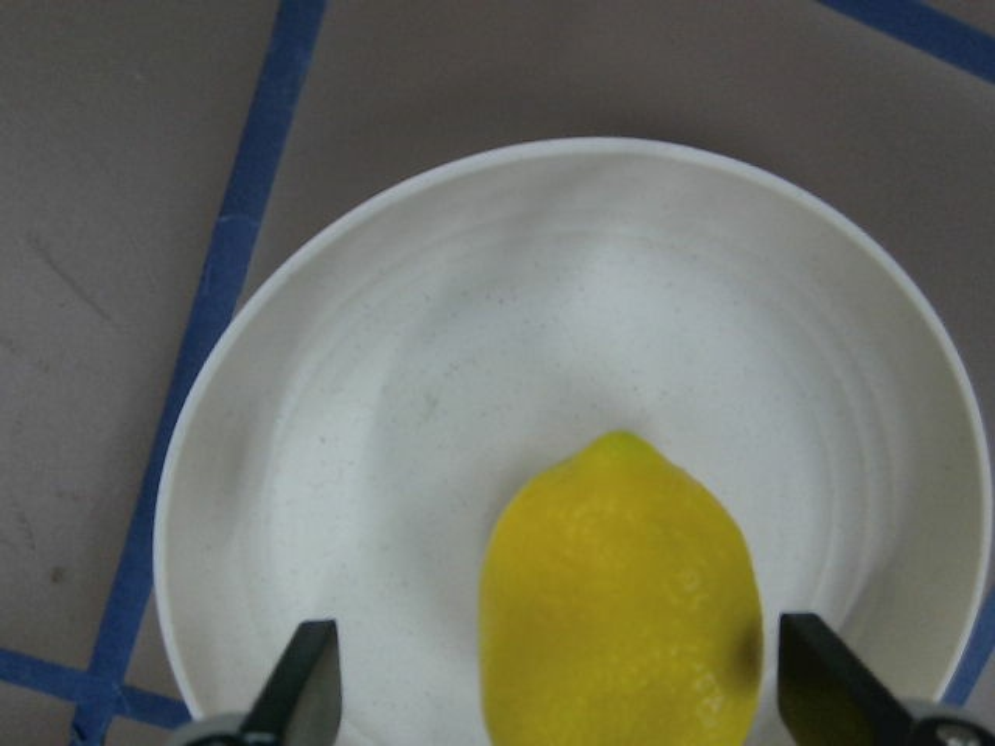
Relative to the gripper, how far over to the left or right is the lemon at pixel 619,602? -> 0.011 m right
